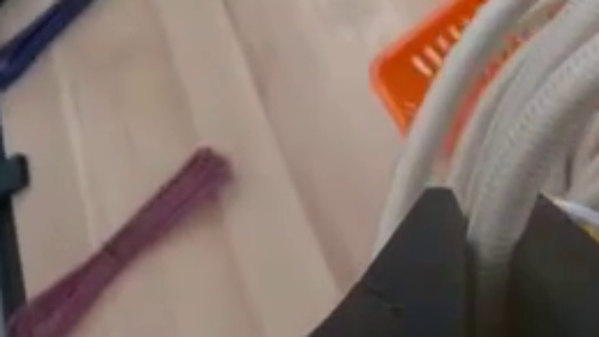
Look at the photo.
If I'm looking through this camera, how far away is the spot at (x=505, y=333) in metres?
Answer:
Roughly 0.084 m.
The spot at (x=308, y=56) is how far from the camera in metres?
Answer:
0.422 m.
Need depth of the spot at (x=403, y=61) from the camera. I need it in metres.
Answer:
Its depth is about 0.321 m.
